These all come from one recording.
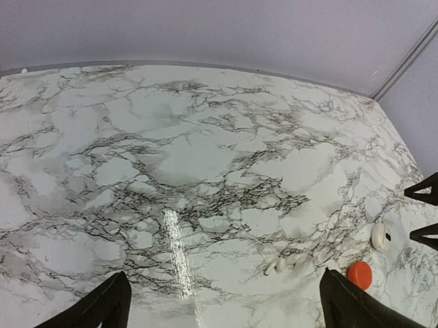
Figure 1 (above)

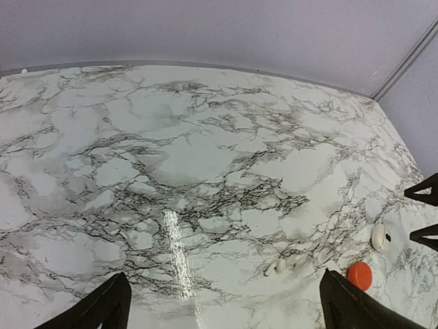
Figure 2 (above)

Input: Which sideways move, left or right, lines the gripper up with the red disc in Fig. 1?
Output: right
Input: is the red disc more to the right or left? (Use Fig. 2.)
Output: right
